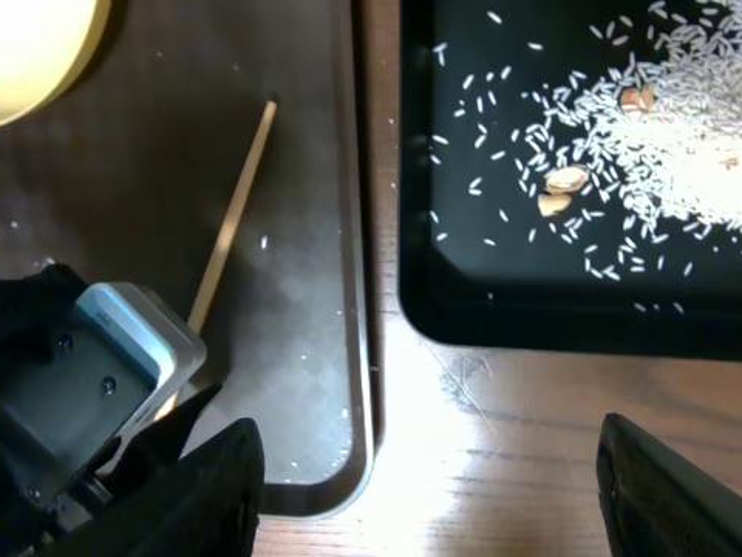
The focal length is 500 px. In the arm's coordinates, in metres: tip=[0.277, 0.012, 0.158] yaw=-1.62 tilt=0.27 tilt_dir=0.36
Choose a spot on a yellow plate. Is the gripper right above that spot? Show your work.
Yellow plate: pixel (11, 45)
Going straight down, the gripper lands at: (458, 285)
Offset right in the image ≈ -0.234 m
Offset up in the image ≈ 0.123 m
Image right, in the arm's axes = (cos(yaw), sin(yaw)) = (cos(-1.62), sin(-1.62)) = (-0.049, -0.999)
Image up, in the arm's axes = (-sin(yaw), cos(yaw)) = (0.999, -0.049)
Move = offset right * image right + offset up * image up = -0.234 * (-0.049, -0.999) + 0.123 * (0.999, -0.049) = (0.134, 0.228) m
Goal = tip + move = (0.277, 0.012) + (0.134, 0.228) = (0.411, 0.240) m
Distance to move = sqrt(0.134^2 + 0.228^2) = 0.264 m
Lined up (within 0.02 m)? 0.264 >= 0.02, so no
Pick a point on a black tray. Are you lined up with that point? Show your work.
Black tray: pixel (509, 294)
Going straight down, the gripper lands at: (458, 285)
Offset right in the image ≈ 0.026 m
Offset up in the image ≈ -0.004 m
Image right, in the arm's axes = (cos(yaw), sin(yaw)) = (cos(-1.62), sin(-1.62)) = (-0.049, -0.999)
Image up, in the arm's axes = (-sin(yaw), cos(yaw)) = (0.999, -0.049)
Move = offset right * image right + offset up * image up = 0.026 * (-0.049, -0.999) + (-0.004) * (0.999, -0.049) = (-0.005, -0.026) m
Goal = tip + move = (0.277, 0.012) + (-0.005, -0.026) = (0.272, -0.014) m
Distance to move = sqrt((-0.005)^2 + (-0.026)^2) = 0.026 m
Lined up (within 0.02 m)? 0.026 >= 0.02, so no
